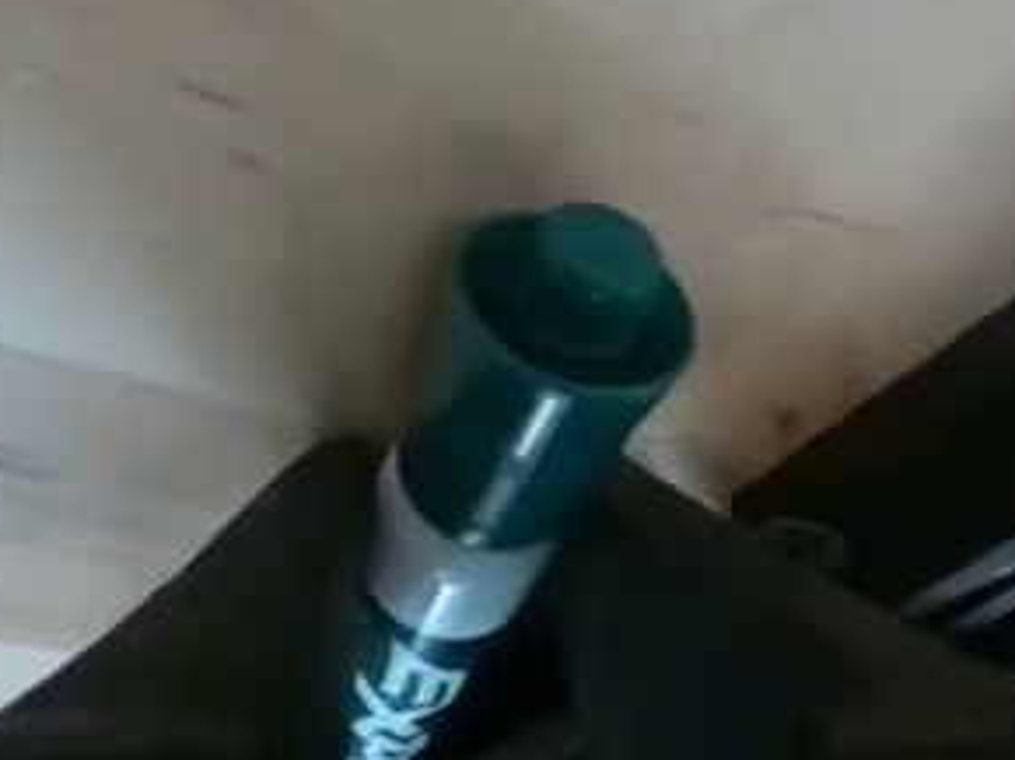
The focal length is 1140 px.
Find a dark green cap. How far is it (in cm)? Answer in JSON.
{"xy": [568, 330], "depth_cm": 7.7}
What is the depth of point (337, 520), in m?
0.086
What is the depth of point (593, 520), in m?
0.089
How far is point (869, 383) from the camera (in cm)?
11.3
